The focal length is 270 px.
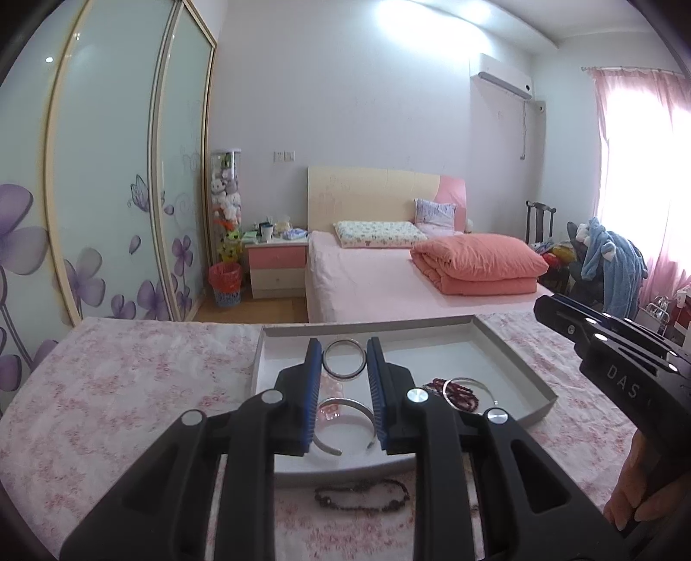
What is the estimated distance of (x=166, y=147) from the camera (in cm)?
116.7

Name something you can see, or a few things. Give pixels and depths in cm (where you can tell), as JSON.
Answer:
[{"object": "tray", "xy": [446, 354], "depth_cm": 34.6}, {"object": "dark chain bracelet", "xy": [362, 499]}, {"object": "floral cloth", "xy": [129, 388], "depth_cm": 23.0}, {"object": "silver bangle", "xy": [344, 359]}, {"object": "cuff bangle", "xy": [343, 408]}]

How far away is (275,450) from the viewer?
0.211 feet

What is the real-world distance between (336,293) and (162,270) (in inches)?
40.45

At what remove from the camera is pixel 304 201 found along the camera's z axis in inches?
83.92

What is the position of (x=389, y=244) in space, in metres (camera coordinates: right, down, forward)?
(0.315, -0.264, 1.836)

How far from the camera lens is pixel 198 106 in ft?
4.864

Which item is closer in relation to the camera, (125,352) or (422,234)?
(125,352)

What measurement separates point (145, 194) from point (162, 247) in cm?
32.5

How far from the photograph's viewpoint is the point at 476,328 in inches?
14.82

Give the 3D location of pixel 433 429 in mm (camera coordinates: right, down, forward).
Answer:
(25, 42, 63)

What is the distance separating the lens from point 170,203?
1.325 meters

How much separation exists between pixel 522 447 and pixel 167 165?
1.781m

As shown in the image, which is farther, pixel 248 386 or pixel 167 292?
pixel 167 292

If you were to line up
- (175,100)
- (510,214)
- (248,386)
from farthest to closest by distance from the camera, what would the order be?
(510,214)
(175,100)
(248,386)

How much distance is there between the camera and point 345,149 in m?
2.019

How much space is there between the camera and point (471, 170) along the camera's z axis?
2259mm

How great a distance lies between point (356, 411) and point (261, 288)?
1849 mm
